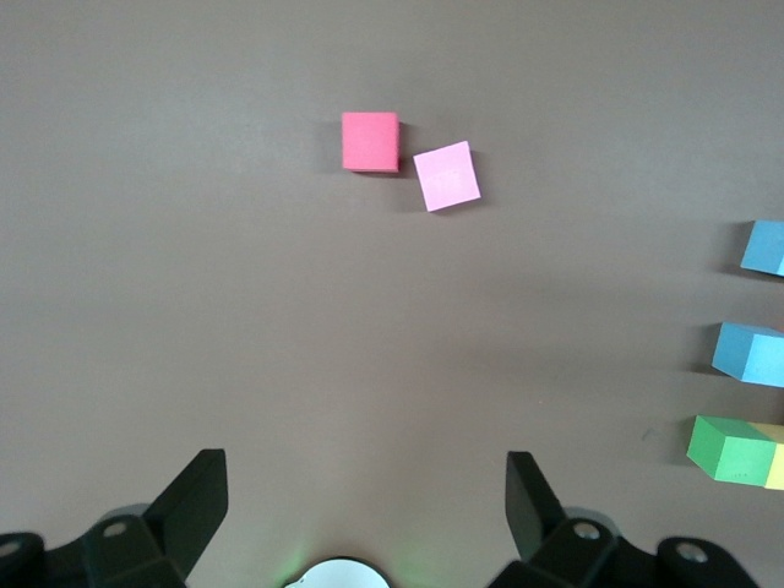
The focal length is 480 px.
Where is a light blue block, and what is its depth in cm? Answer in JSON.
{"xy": [750, 352], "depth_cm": 54.7}
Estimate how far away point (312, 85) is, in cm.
56.5
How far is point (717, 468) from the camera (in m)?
0.581
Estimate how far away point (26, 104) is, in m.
0.583
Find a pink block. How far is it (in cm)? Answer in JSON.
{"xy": [371, 134], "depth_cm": 51.8}
